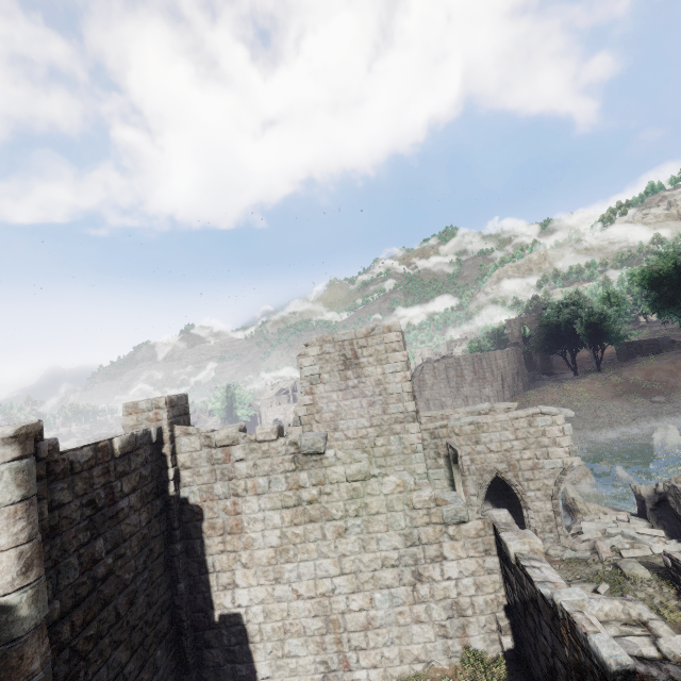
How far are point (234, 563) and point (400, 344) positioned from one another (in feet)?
30.8

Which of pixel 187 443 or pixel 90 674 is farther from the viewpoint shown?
pixel 187 443

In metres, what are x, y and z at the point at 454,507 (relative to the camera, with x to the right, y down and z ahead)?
(3.08, 4.49, 9.17)

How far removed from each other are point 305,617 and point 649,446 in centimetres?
3151

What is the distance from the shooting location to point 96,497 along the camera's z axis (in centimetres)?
726

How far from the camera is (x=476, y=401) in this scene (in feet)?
129

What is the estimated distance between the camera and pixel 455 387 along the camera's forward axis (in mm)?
40906

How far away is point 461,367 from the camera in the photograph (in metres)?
40.5

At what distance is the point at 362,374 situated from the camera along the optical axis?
14445 mm

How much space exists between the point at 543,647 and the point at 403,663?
12.4 feet

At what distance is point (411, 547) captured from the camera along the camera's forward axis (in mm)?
9188

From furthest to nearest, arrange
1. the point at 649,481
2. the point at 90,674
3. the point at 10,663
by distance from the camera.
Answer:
the point at 649,481
the point at 90,674
the point at 10,663

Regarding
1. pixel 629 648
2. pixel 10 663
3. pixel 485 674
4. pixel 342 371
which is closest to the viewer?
pixel 629 648

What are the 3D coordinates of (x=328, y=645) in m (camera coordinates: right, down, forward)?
(-0.33, 8.11, 9.06)

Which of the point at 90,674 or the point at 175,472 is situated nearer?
the point at 90,674

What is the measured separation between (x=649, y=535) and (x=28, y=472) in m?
18.4

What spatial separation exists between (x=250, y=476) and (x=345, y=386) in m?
5.95

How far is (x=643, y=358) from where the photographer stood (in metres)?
43.4

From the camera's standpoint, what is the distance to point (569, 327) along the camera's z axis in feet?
155

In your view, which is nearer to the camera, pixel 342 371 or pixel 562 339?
pixel 342 371

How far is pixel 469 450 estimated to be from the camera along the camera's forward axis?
1443cm

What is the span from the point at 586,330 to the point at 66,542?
174 ft

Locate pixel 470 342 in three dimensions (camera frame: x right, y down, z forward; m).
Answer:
(26.01, 0.32, 67.94)
